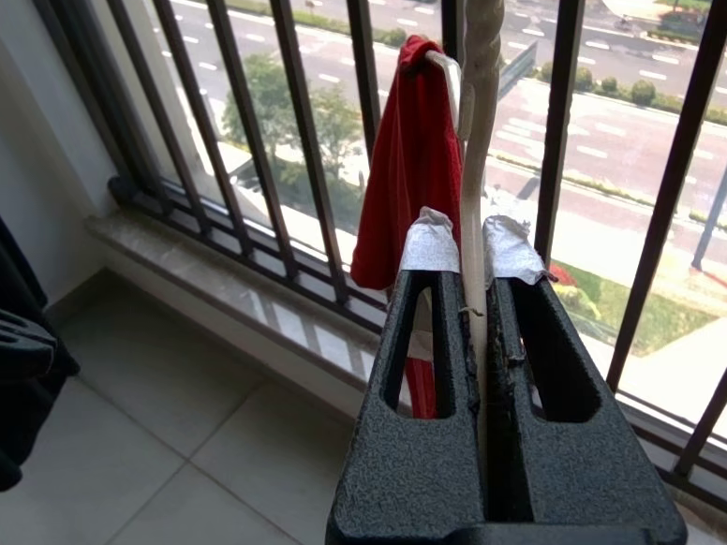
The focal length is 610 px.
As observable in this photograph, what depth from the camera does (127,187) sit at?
1542mm

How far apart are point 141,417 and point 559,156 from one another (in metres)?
1.09

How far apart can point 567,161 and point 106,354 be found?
1213 mm

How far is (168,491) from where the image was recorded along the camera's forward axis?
1304 millimetres

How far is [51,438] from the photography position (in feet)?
4.52

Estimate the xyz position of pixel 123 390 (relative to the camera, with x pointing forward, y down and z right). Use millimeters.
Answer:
(1449, 272, -560)

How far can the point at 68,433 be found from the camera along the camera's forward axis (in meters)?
1.39

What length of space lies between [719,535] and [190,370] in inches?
44.67

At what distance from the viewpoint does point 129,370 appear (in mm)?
1482

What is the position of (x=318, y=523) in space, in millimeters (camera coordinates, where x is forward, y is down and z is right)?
(1228, 504, -91)

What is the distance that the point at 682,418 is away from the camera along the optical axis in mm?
949

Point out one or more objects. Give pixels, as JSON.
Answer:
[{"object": "rod", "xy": [481, 105]}]

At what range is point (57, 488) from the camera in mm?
1304

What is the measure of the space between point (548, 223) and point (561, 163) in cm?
10.4

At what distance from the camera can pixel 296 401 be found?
142.9cm

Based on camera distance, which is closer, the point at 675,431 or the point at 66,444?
the point at 675,431
